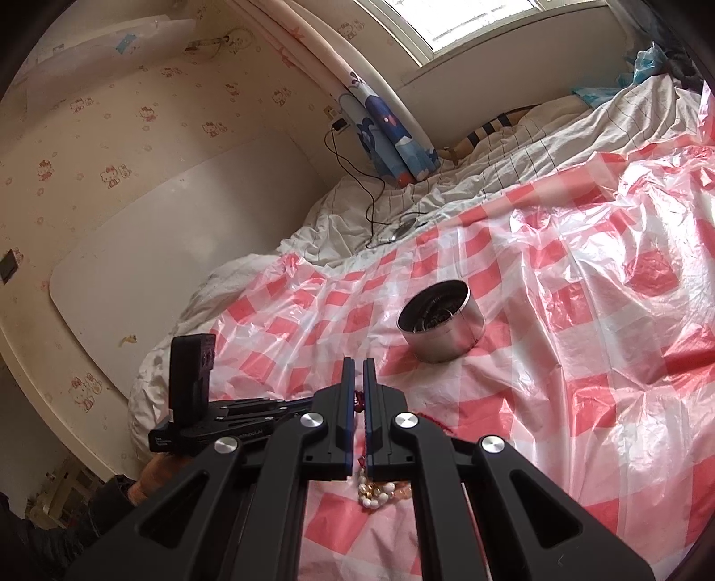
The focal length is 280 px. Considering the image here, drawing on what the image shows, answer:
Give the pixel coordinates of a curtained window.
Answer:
[473,22]

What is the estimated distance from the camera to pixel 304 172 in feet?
4.19

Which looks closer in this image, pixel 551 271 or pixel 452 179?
pixel 551 271

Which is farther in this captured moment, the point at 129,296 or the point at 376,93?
the point at 376,93

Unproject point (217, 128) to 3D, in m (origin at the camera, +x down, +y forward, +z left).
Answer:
(-0.799, 0.972, 0.659)

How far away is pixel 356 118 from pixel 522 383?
1.01 meters

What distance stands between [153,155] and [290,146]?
71.9 centimetres

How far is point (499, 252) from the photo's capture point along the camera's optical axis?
356mm

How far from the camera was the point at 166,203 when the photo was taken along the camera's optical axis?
777 millimetres

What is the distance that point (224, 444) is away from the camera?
64 millimetres

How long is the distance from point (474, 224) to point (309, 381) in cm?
41.8

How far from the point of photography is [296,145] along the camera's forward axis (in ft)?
4.21

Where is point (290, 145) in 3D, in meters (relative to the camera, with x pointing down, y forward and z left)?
(-0.812, 1.256, 0.362)

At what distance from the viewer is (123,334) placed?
606 millimetres

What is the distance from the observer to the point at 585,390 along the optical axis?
0.15m

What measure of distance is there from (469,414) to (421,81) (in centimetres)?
117.6

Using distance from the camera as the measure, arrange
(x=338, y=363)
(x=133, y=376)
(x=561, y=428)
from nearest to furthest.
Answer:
(x=561, y=428) → (x=338, y=363) → (x=133, y=376)

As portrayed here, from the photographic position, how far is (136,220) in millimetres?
686
